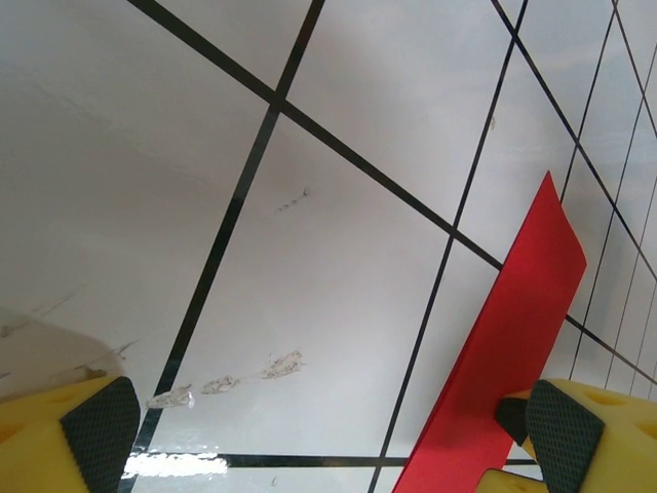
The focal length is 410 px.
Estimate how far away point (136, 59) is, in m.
0.09
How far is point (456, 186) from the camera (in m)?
0.17
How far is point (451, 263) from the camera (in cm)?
17.8
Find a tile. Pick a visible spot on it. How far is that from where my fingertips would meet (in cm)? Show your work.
Where the fingertips would meet: pixel (332, 396), depth ~ 9.4 cm
Tile: pixel (326, 272), depth ~ 13.3 cm
Ahead = object depth - fingertip depth = 13.3 - 9.4 = 3.9 cm
Right of the fingertips ~ -0.1 cm
Down from the fingertips ~ -2.6 cm
Total distance = sqrt(ahead**2 + right**2 + down**2) = sqrt(3.9**2 + (-0.1)**2 + (-2.6)**2) = 4.7 cm
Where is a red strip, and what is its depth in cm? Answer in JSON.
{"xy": [509, 343], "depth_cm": 22.5}
